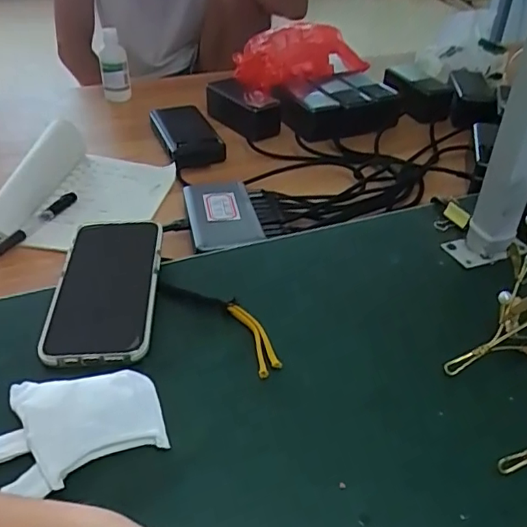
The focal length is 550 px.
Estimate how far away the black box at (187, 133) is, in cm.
78.6
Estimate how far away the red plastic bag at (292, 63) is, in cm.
93.3
